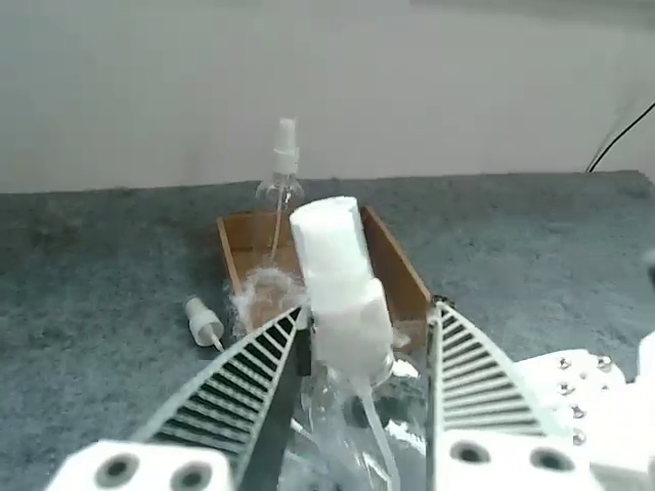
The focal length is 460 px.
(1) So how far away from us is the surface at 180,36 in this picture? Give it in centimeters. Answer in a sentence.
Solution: The surface at 180,36 is at a depth of 42.9 cm.
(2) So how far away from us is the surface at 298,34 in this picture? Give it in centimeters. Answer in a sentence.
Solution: The surface at 298,34 is at a depth of 45.7 cm.
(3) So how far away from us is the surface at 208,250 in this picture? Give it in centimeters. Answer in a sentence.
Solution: The surface at 208,250 is at a depth of 44.4 cm.
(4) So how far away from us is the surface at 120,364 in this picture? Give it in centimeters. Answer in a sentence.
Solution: The surface at 120,364 is at a depth of 33.6 cm.
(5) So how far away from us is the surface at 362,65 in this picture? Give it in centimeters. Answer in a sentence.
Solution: The surface at 362,65 is at a depth of 49.7 cm.
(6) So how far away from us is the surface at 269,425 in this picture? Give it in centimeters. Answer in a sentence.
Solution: The surface at 269,425 is at a depth of 9.5 cm.
